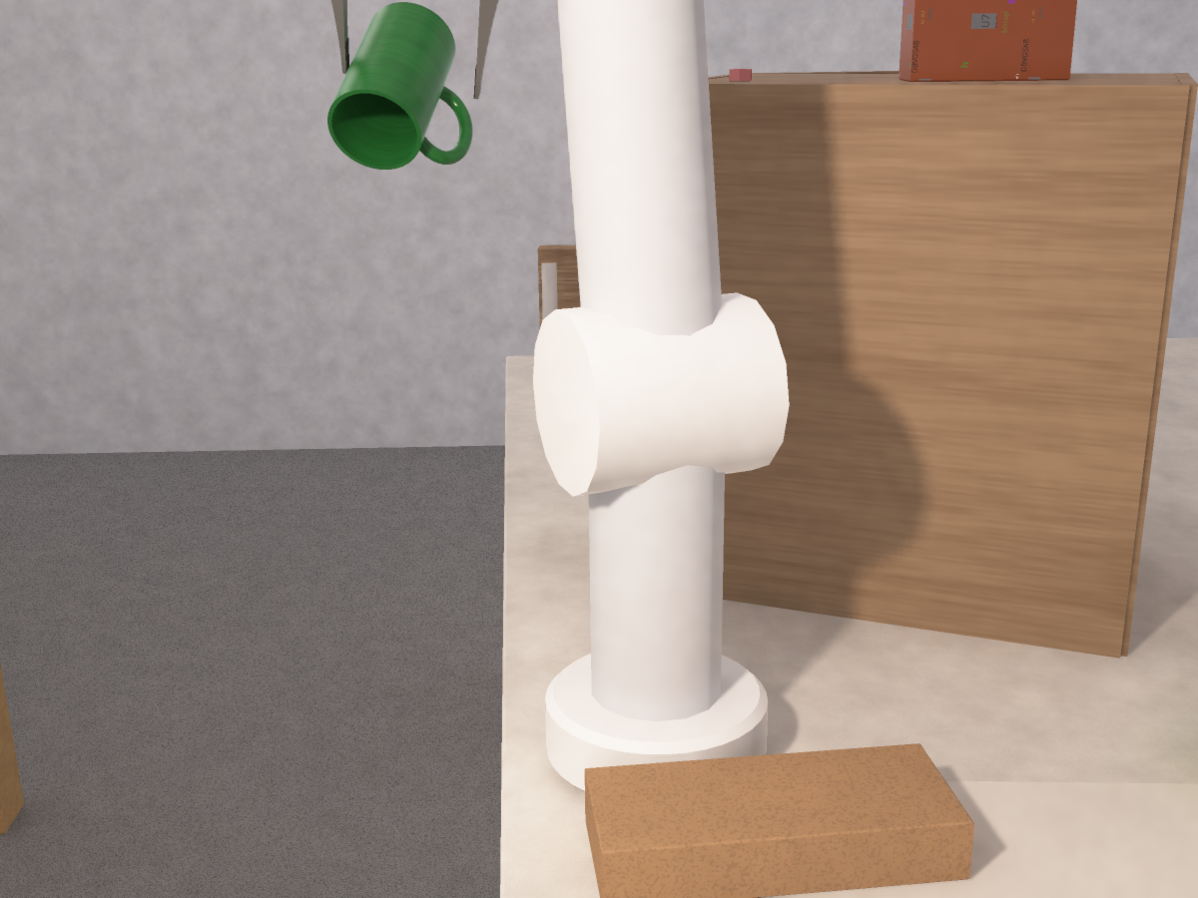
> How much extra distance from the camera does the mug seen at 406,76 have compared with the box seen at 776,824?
~355 mm
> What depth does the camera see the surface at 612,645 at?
~617 mm
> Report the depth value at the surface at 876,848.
~547 mm
